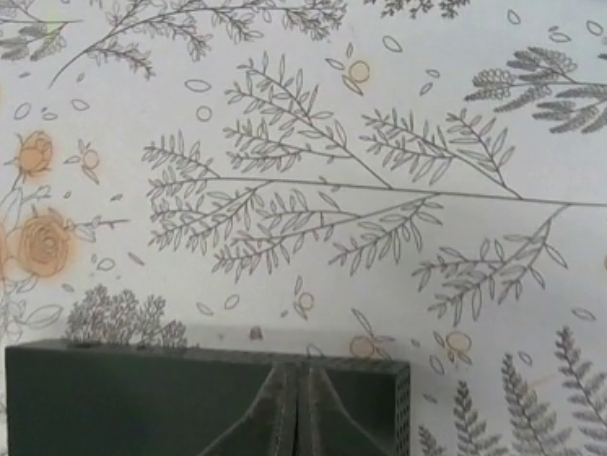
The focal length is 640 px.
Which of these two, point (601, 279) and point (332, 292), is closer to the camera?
point (601, 279)

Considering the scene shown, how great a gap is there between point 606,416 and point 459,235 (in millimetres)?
74

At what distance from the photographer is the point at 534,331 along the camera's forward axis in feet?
0.669

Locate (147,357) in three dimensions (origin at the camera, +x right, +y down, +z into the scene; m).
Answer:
(-0.056, 0.047, 0.226)

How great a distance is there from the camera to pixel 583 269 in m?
0.200

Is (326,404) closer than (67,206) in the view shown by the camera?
Yes

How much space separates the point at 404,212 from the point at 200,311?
0.286 ft

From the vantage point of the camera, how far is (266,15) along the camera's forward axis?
243mm

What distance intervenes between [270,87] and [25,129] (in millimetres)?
115

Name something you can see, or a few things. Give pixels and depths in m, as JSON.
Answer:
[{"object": "box", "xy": [108, 412], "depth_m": 0.231}]

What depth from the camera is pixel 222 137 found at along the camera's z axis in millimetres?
247

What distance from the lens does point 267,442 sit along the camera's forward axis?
9.3 cm

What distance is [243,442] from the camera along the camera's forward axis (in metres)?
0.094

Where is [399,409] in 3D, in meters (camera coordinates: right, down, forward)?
(0.031, 0.059, 0.202)

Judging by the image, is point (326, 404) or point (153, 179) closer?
point (326, 404)

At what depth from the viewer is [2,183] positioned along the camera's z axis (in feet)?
0.930

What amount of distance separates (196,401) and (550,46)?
0.165 meters

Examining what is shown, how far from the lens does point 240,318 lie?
0.241 metres
